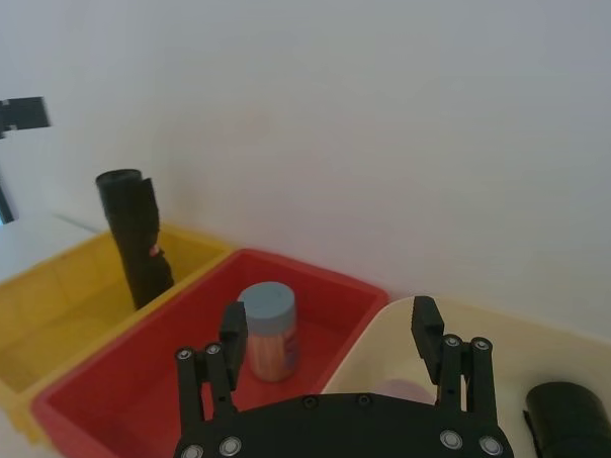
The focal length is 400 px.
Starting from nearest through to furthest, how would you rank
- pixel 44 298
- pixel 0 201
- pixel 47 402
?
1. pixel 47 402
2. pixel 44 298
3. pixel 0 201

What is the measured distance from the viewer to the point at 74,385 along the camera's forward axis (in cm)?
30.0

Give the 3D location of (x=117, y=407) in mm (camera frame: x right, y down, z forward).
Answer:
(-159, 151, 339)

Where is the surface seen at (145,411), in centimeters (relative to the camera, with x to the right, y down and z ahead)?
(-13.9, 15.9, 34.9)

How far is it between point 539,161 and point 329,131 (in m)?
0.168

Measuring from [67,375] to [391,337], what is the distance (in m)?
0.263

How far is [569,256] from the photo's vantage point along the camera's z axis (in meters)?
0.292

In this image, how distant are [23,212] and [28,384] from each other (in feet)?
1.728

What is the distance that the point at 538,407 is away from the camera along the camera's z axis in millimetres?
307

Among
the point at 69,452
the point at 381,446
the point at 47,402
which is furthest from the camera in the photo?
the point at 47,402

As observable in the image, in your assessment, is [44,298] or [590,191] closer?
[590,191]

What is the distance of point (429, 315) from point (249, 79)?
298mm

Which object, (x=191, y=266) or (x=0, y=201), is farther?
(x=0, y=201)

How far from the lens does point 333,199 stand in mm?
383

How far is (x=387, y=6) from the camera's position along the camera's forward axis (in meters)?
0.285

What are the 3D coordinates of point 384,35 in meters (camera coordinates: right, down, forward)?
(0.060, -0.145, 0.295)

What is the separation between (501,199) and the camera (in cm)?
30.1

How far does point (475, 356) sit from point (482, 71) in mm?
211

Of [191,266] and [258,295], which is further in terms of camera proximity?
[191,266]

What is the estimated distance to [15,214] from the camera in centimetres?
80.7

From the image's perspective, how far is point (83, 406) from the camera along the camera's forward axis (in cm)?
31.0

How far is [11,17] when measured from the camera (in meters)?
0.532
